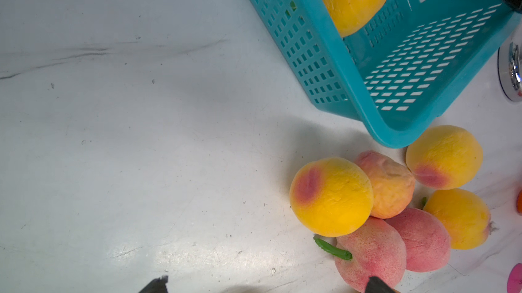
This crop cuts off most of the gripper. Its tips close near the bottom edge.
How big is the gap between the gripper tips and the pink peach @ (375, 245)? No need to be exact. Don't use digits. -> seventeen centimetres
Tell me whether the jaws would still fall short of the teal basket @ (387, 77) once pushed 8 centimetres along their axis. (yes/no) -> yes
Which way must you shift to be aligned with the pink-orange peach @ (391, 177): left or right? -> right
